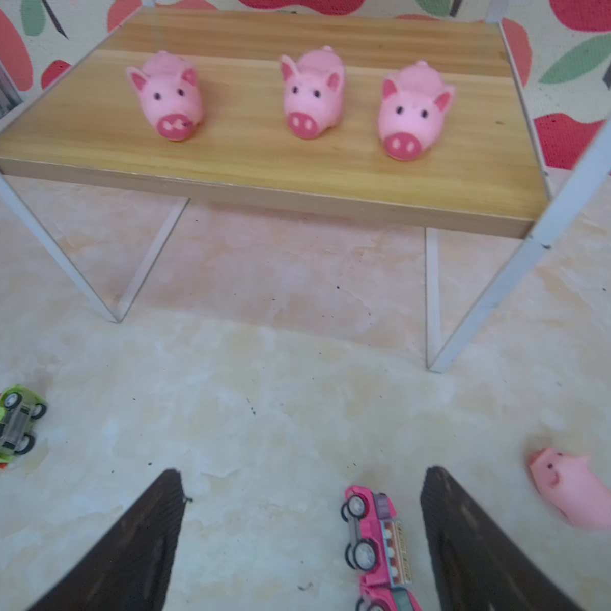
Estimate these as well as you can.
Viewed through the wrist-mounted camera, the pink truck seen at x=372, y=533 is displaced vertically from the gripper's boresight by 119 millimetres down.
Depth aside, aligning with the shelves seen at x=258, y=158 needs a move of 23 millimetres left and 67 millimetres up.
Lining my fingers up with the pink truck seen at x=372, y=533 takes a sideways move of 42 millimetres right.
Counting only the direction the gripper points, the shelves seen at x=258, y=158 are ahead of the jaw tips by 129 millimetres.
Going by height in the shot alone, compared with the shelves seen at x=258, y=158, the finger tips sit lower.
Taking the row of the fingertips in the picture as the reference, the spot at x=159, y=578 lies below it.
